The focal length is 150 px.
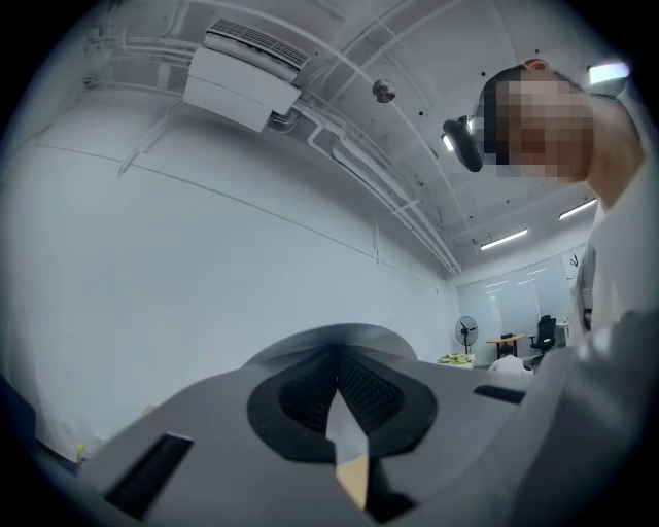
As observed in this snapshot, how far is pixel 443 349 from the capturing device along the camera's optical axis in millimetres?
2659

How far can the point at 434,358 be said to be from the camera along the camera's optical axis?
2.26m

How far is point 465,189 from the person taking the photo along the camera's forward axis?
2417 mm

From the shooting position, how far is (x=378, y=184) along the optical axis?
163.2 cm

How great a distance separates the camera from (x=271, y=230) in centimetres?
114.0

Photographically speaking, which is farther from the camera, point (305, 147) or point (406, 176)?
point (406, 176)

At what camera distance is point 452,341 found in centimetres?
324.4

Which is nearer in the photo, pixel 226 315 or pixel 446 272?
pixel 226 315

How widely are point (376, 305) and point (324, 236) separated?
0.93 m

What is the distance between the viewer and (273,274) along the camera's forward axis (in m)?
1.05

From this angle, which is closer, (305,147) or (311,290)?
(311,290)

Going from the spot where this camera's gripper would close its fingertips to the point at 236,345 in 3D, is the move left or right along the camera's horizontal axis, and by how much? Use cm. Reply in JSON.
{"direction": "left", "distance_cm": 55.3}

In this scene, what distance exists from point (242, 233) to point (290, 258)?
1.313 ft

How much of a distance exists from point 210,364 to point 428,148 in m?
2.52

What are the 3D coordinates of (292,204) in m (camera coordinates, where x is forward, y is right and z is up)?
(1.357, -0.346, 0.553)

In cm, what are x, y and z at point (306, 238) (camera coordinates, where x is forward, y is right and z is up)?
(132.9, -21.0, 22.6)

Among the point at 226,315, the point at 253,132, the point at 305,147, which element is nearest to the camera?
the point at 226,315

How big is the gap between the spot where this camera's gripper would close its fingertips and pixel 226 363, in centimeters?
97.2

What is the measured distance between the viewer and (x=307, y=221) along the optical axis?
140.0 centimetres

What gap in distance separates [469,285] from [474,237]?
1.44 meters

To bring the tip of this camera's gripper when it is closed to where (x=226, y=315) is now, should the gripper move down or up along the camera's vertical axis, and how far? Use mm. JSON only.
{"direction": "down", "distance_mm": 246}

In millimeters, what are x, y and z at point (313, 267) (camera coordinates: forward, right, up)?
(1285, -142, -25)

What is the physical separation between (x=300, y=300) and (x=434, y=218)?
323.9 cm

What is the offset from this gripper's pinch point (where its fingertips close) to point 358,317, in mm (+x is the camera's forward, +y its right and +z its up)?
(1314, 261, -457)

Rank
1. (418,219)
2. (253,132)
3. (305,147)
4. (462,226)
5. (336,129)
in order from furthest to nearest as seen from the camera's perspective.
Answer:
(462,226), (418,219), (305,147), (253,132), (336,129)

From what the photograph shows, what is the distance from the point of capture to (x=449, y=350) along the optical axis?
9.654 feet

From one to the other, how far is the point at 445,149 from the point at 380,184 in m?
1.51
